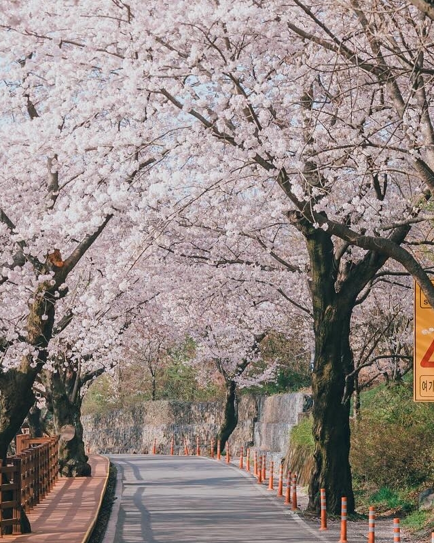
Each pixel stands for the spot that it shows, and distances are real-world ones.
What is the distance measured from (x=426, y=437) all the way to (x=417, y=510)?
71.8 inches

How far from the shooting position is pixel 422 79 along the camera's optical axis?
15.6 metres

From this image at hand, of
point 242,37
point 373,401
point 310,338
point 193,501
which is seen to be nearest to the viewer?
point 242,37

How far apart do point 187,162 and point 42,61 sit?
302cm

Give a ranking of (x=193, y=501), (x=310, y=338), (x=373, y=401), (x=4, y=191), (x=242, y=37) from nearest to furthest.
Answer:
(x=242, y=37), (x=4, y=191), (x=193, y=501), (x=373, y=401), (x=310, y=338)

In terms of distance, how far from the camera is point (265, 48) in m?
19.9

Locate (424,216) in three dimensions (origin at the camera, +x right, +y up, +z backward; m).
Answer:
(3.29, 0.88, -20.42)

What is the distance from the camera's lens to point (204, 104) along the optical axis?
18932mm

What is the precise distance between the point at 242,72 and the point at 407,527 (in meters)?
9.14

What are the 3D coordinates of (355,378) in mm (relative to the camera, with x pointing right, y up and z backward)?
(4181, -3237, -38862)

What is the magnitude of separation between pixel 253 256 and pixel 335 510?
40.4ft

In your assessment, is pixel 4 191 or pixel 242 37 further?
pixel 4 191

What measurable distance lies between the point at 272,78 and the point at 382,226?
10.1 ft

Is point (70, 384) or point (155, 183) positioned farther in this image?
point (70, 384)

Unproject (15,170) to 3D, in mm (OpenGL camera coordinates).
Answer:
(-3522, 1761, -22305)

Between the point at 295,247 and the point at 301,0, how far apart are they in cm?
1822

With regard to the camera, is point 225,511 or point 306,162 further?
point 225,511

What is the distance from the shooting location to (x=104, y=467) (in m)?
44.3

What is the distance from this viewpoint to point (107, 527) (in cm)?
2400

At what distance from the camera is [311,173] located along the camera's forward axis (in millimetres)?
18965

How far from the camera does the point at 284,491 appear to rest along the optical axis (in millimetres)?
32098

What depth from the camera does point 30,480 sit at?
25.8 m

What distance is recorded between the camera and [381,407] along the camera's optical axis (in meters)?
33.9
